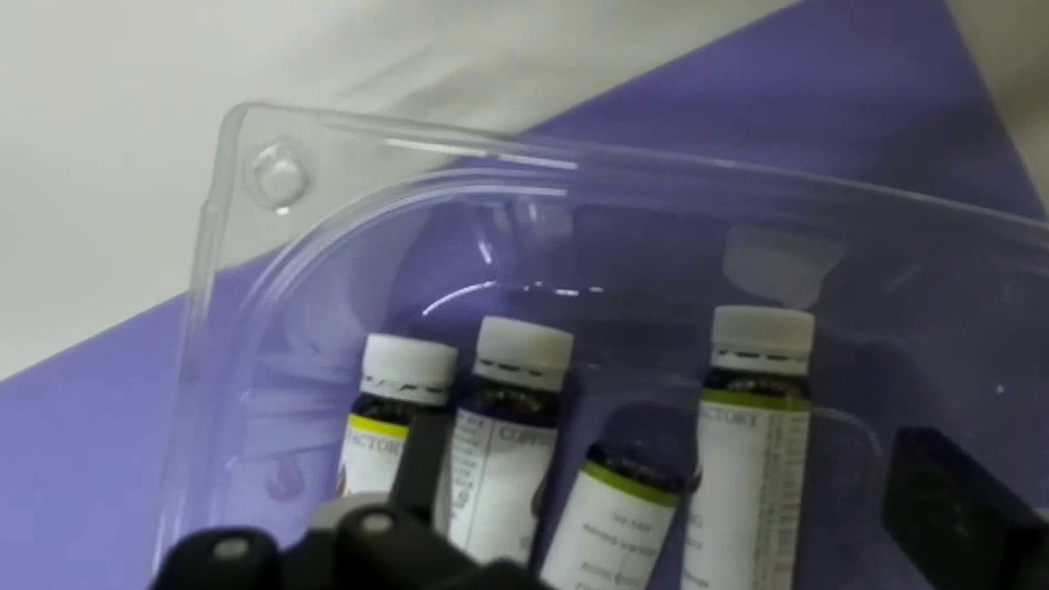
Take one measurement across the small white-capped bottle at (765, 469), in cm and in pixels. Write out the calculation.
Actual size ≈ 2.4 cm
Opposite edges: (698, 462), (804, 473)
Size in the image = √((804 - 698)² + (473 - 462)²) = 107 px
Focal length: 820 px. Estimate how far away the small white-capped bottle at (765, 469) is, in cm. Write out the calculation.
Depth = focal length × actual size / size in the image = 820 × 2.4 / 107 = 18.4 cm
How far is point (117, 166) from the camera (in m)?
0.217
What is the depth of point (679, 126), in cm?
20.0
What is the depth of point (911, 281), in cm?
19.4
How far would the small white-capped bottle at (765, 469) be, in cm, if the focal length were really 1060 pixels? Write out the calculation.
Depth = focal length × actual size / size in the image = 1060 × 2.4 / 107 = 23.8 cm
